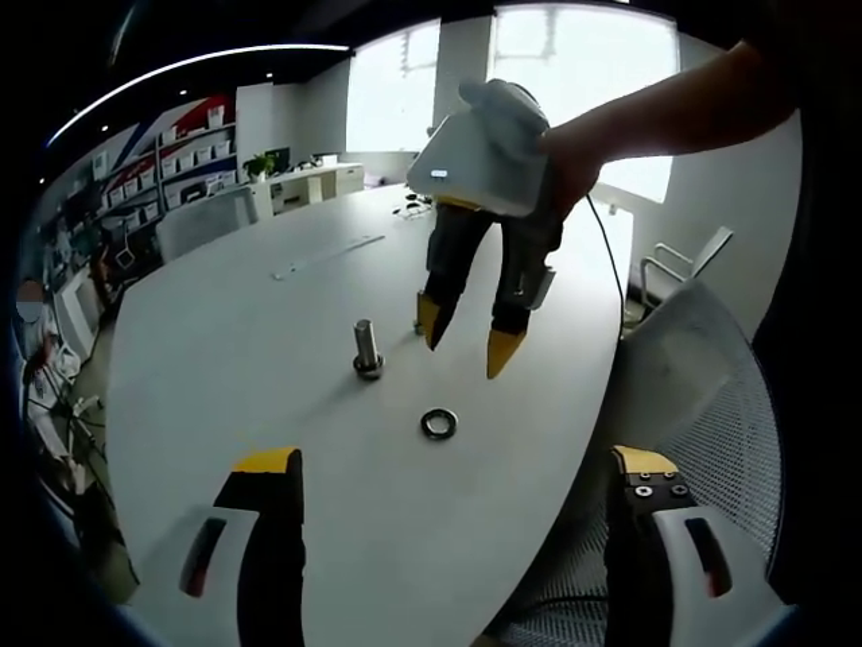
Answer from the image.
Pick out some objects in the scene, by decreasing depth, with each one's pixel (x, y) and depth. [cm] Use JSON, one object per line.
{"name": "black computer monitor", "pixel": [282, 157], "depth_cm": 336.6}
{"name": "green potted plant", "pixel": [260, 166], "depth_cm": 272.9}
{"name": "metal bolt", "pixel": [368, 363], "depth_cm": 30.2}
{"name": "metal ring", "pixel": [450, 417], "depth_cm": 27.3}

